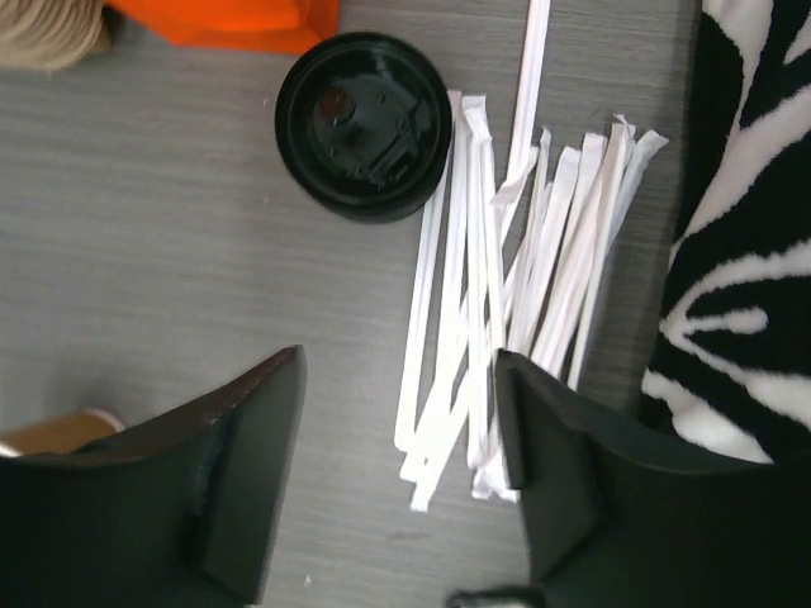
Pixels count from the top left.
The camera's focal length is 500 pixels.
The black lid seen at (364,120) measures 0.09 m across.
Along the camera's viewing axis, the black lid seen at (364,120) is 0.27 m out.
